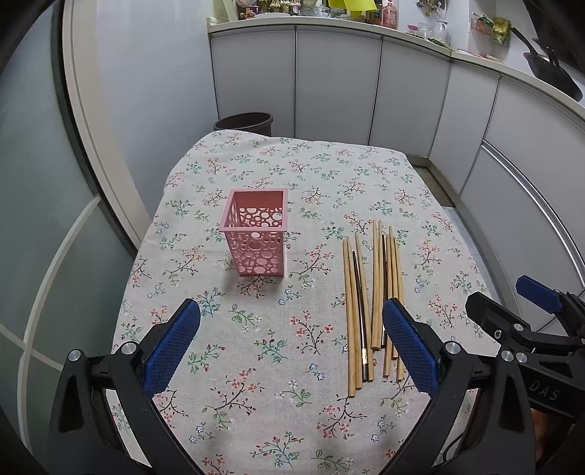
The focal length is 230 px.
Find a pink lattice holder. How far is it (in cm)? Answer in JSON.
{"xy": [260, 228], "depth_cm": 24.6}
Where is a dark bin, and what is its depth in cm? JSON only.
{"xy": [260, 126], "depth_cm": 79.6}
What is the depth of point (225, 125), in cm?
89.3
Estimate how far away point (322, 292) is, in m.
0.30
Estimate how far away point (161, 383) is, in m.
0.06
